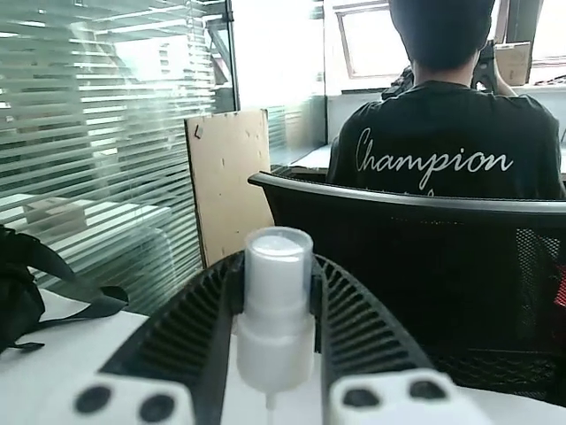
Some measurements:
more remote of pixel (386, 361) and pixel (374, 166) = Pixel (374, 166).
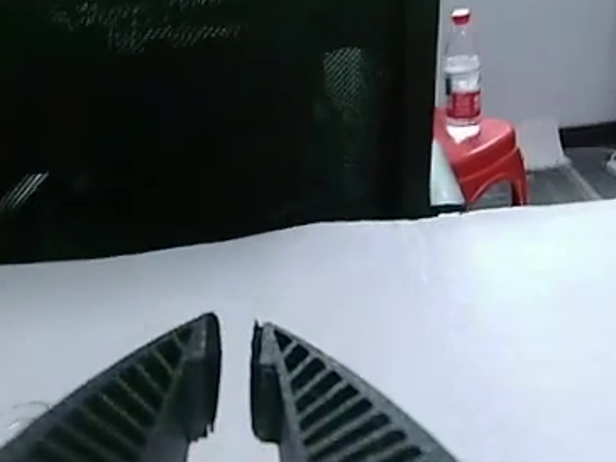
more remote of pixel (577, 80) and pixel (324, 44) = Pixel (577, 80).
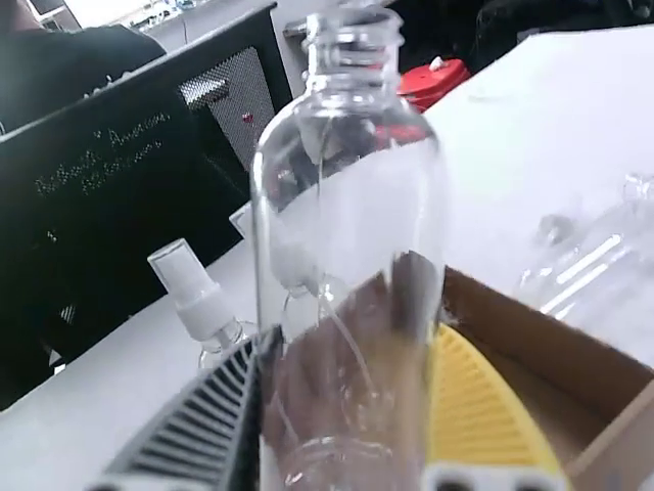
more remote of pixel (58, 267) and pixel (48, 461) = Pixel (58, 267).
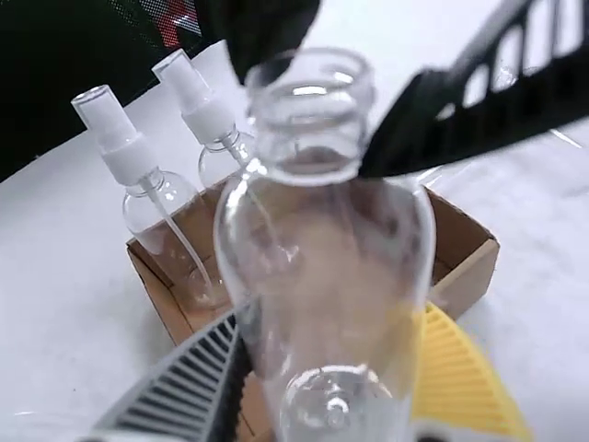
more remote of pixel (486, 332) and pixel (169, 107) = Pixel (169, 107).
